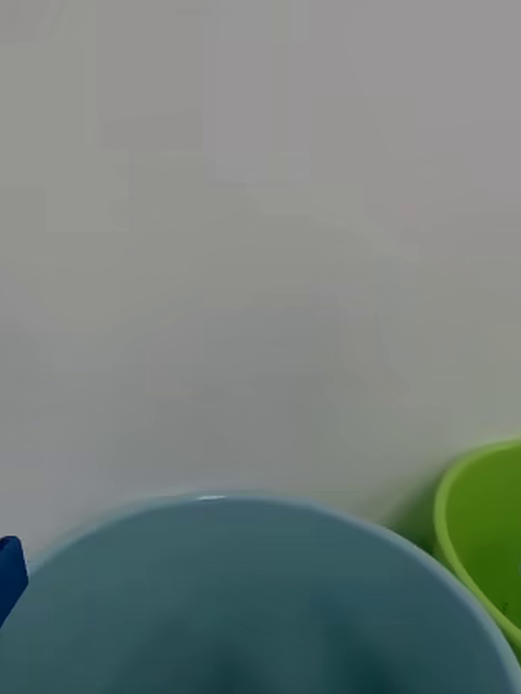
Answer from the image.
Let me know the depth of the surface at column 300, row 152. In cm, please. 22.9 cm
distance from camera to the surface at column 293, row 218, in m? 0.237 m
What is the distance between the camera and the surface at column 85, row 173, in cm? 21.1 cm
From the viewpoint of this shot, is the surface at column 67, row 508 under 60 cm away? yep
